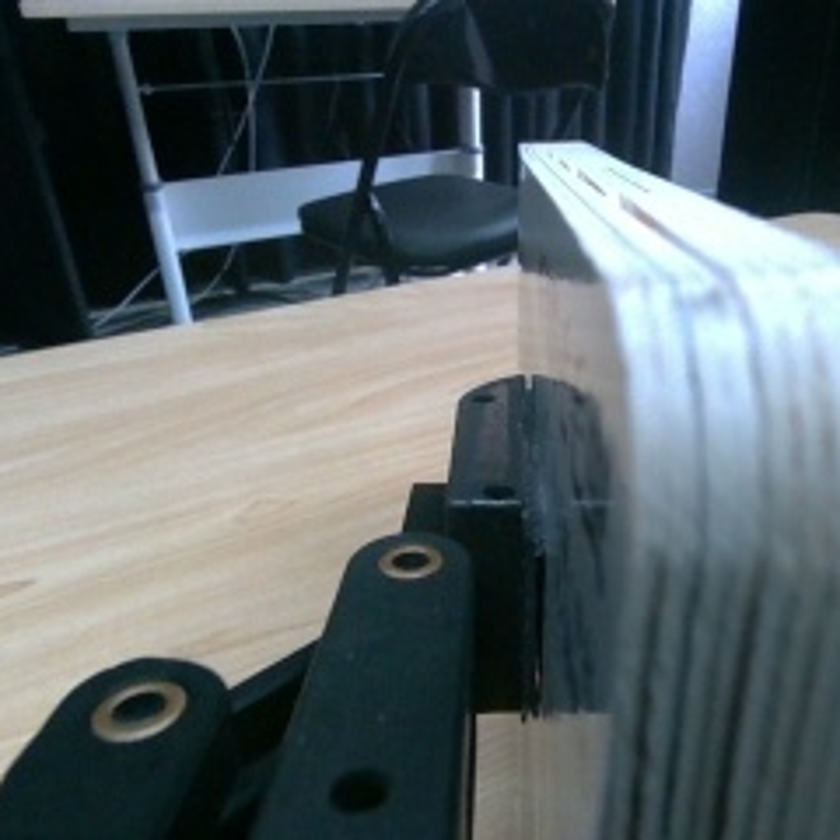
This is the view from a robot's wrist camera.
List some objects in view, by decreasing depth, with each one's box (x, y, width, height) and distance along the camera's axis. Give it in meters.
1. black curtain: [483, 0, 207, 182], 2.369 m
2. white desk: [21, 0, 462, 326], 1.658 m
3. black folding chair: [298, 0, 314, 294], 1.162 m

